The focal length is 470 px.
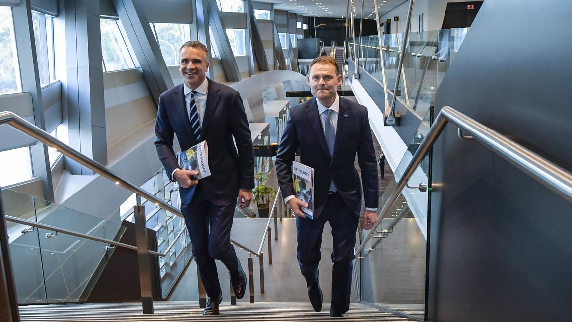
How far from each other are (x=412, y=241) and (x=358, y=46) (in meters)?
9.58

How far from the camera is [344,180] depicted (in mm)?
2689

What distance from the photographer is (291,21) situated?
41304mm

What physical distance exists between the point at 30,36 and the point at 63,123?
2.39 m

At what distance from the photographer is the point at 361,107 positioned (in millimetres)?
2644

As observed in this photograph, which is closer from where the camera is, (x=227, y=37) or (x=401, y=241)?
(x=401, y=241)

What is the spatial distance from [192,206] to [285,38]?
37303 millimetres

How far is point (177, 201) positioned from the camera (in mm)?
13293

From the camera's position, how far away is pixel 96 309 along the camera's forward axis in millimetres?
2951

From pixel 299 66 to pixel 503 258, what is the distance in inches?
1708

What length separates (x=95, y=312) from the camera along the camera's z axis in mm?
2726

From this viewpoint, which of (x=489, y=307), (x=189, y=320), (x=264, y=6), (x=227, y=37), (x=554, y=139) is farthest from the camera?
(x=264, y=6)

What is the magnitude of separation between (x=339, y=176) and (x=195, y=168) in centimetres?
83

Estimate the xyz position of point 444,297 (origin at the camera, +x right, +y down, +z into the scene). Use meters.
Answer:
(0.76, 0.66, 2.26)

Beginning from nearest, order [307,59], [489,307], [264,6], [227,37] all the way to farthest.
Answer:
1. [489,307]
2. [227,37]
3. [264,6]
4. [307,59]

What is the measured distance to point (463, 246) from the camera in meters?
2.00

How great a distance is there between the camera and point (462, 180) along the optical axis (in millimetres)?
2015

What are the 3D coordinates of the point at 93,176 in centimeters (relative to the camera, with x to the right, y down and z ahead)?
(-387, 31, 935)

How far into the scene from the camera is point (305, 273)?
9.99ft

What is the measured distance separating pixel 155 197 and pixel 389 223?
70.6 inches

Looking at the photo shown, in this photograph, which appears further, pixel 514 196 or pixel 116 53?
pixel 116 53

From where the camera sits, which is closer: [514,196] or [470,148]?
[514,196]

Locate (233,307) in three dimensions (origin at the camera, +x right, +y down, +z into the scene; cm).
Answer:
(-40, 111, 357)
